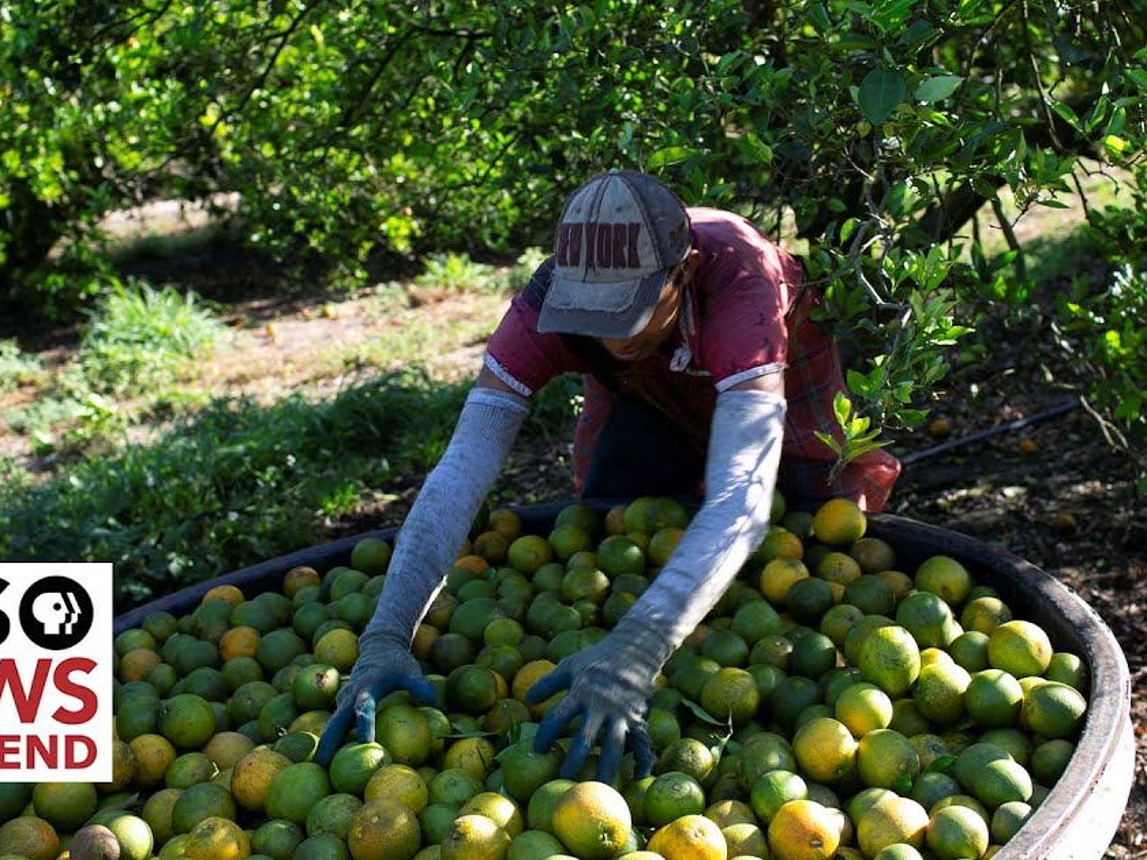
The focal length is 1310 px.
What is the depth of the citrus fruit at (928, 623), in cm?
277.0
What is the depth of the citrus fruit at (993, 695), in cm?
253.1
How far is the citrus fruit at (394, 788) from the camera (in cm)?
241.3
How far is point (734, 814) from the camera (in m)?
2.31
